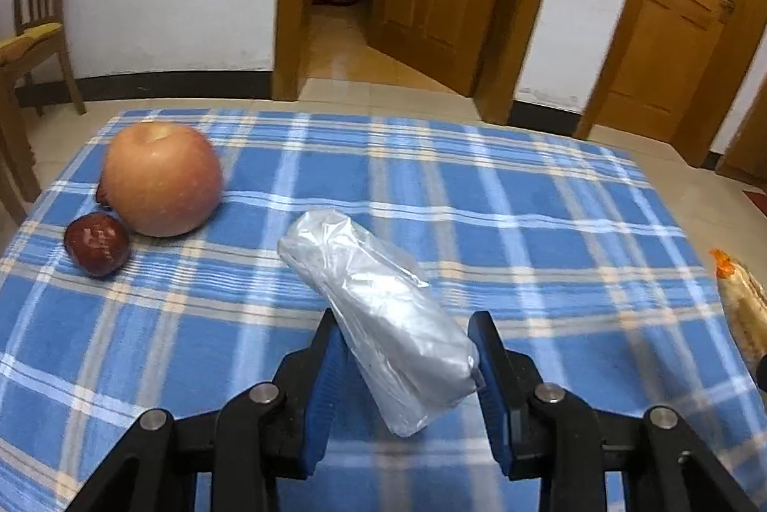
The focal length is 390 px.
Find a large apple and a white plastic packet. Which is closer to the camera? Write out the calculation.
Large apple: pixel (163, 181), depth ≈ 17.2 cm
White plastic packet: pixel (418, 362), depth ≈ 9.8 cm
Comparison: 9.8 < 17.2
Closer to the camera: white plastic packet
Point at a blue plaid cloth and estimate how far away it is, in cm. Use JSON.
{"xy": [551, 234], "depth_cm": 25.9}
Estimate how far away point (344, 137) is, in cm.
30.5
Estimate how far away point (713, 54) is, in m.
1.539
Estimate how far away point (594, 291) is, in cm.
22.6
